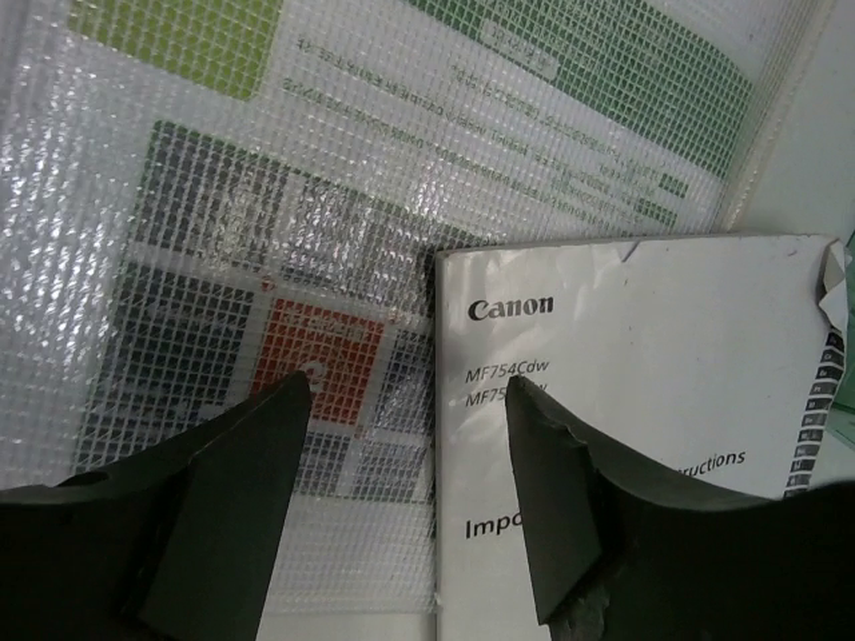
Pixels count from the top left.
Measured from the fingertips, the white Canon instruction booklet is 117 mm away.
